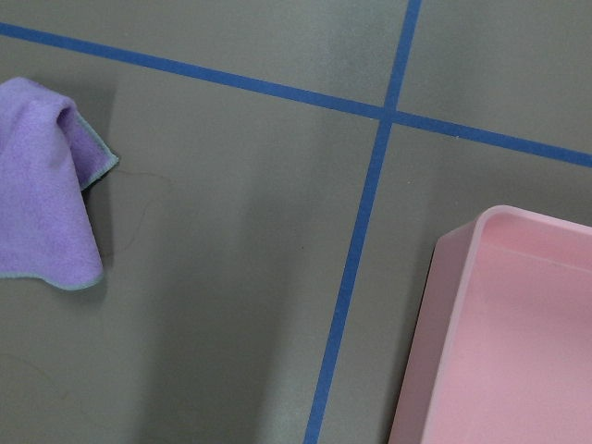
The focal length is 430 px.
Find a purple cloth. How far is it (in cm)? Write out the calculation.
Location: (42, 213)
Opposite edges: (59, 93), (59, 288)
Apparent size = 288 − 93 = 195 px
Actual size ≈ 13.6 cm
Depth = focal length × actual size / apparent size = 430 × 13.6 / 195 = 30.0 cm
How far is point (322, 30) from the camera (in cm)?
34.2
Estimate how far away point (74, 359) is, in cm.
33.1
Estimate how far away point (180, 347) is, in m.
0.329
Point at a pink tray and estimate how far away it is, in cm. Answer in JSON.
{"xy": [499, 343], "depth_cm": 31.7}
